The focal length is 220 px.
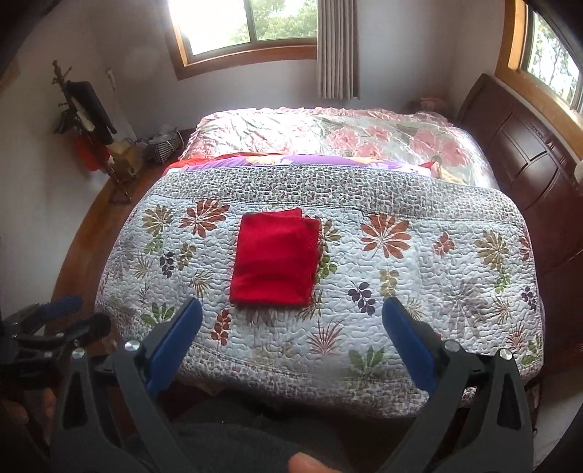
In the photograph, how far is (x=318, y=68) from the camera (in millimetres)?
1430

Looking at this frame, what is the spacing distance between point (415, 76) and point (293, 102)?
1144 millimetres

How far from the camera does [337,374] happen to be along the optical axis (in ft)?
1.487

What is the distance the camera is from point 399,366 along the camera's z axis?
0.430m

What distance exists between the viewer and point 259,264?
59.0 cm

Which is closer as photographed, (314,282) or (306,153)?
(314,282)

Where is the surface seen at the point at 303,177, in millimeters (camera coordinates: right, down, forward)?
(33, -203, 727)

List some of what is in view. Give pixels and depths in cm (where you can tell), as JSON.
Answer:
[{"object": "coat stand", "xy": [87, 120]}, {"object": "pale quilted floral bedcover", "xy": [418, 276], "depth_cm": 53.7}, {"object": "brown wooden floor", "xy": [84, 254]}, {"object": "dark carved wooden headboard", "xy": [528, 156]}, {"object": "glossy pink-flowered coverlet", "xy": [328, 134], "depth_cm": 123.7}]

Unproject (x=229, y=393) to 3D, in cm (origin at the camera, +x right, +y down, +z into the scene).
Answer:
(-17.8, 43.2, 49.2)

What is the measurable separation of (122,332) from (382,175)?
1006 mm

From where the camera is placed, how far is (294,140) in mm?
1234

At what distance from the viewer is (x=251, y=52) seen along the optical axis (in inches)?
54.52

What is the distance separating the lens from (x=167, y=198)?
790mm

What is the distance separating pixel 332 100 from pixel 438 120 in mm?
934

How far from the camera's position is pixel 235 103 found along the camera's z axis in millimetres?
1820

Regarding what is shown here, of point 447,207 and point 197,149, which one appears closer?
point 447,207

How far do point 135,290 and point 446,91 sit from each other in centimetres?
252.4

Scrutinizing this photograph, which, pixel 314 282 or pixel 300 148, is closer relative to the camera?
pixel 314 282
